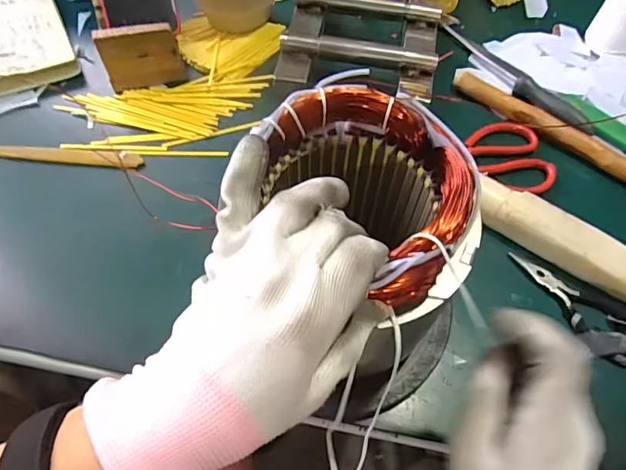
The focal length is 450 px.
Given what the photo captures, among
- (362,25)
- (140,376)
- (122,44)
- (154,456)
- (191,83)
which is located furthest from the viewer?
(362,25)

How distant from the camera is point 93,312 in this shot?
455 mm

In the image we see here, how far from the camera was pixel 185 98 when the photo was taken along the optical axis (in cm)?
52.1

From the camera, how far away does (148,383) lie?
0.616 feet

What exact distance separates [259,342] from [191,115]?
1.292ft

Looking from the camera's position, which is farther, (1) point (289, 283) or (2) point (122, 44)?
(2) point (122, 44)

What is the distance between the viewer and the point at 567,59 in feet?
1.813

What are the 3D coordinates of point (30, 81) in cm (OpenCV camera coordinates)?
(-31.3, -16.8, 51.5)

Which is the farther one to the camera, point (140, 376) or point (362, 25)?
point (362, 25)

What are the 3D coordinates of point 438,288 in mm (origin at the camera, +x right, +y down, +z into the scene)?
(70, 31, 249)

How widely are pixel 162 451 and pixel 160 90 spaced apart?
0.447 meters

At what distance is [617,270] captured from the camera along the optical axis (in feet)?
1.278

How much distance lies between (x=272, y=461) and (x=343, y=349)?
2.848ft

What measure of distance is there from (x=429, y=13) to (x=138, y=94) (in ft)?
1.152

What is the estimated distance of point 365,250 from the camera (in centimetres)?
20.4

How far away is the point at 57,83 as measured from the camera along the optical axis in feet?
1.728

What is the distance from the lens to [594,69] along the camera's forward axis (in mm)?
537

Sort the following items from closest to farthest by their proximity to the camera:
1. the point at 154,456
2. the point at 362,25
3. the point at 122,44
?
the point at 154,456, the point at 122,44, the point at 362,25

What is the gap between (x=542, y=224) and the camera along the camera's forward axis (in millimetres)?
410

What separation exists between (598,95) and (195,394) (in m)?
0.550

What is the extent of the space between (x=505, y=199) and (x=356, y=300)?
287 mm

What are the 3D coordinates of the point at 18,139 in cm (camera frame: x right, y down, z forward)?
(-32.3, -10.3, 50.6)

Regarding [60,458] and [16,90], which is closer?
[60,458]
